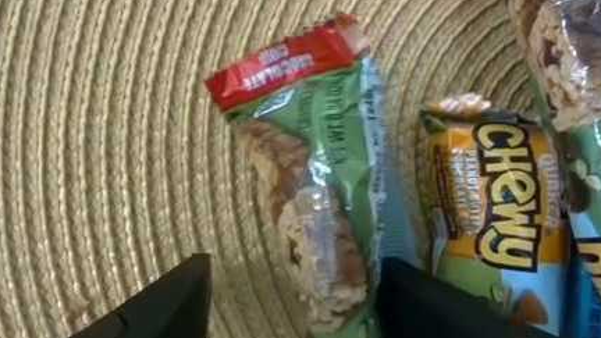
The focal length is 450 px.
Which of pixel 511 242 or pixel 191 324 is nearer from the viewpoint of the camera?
pixel 191 324

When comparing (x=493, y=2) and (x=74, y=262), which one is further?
(x=493, y=2)

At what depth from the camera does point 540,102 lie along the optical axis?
0.101m

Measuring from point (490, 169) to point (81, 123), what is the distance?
10.0 centimetres

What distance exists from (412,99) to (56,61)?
9.6 cm

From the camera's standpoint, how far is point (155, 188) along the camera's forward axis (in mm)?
115

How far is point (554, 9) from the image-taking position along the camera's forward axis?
9.8cm

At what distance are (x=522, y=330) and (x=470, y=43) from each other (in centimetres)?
8.9

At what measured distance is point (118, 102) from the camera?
0.379 feet

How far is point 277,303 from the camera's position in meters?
0.118

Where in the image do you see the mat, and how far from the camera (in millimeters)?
(24,157), 109 millimeters

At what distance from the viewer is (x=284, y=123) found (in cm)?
9.2

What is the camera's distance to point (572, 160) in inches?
3.67

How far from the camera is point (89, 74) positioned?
113 mm

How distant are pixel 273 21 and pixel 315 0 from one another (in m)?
0.013

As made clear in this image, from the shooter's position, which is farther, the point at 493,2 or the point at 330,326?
the point at 493,2

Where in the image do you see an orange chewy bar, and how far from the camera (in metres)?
[495, 224], 0.102 metres

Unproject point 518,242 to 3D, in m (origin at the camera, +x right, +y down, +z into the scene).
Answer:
(0.047, 0.016, 0.100)

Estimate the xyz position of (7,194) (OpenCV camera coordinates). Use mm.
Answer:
(-75, 6, 108)
